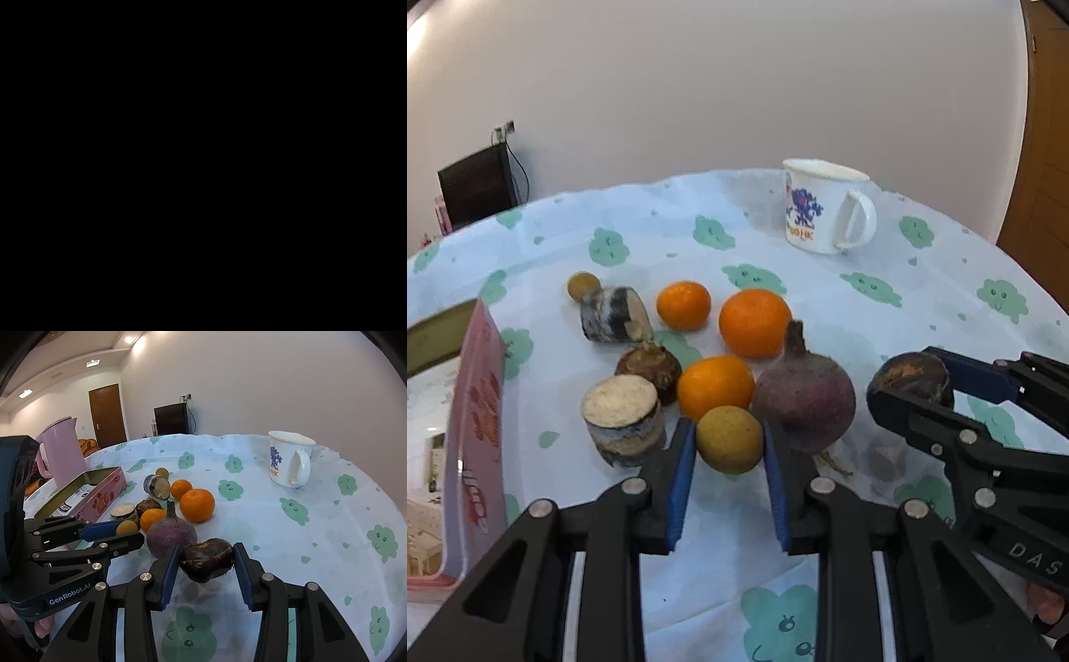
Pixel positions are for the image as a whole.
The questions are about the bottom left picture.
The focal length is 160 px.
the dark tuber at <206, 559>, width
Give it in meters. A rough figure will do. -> The dark tuber at <206, 559>: about 0.04 meters.
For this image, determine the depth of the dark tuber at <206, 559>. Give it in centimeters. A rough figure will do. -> Close to 10 centimeters.
